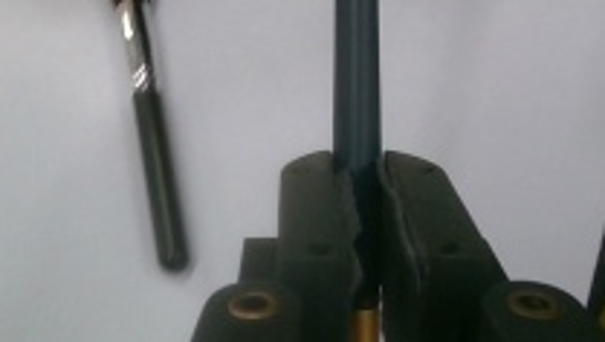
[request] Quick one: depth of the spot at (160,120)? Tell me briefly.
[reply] Looks like 247 mm.
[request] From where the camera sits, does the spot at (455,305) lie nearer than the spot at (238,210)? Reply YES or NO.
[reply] YES
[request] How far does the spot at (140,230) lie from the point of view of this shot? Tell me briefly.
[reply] Roughly 236 mm.
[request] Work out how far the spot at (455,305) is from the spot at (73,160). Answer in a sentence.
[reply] My estimate is 202 mm.
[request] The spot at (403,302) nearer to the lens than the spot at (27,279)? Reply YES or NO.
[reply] YES
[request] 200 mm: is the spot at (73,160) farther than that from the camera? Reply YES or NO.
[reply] YES
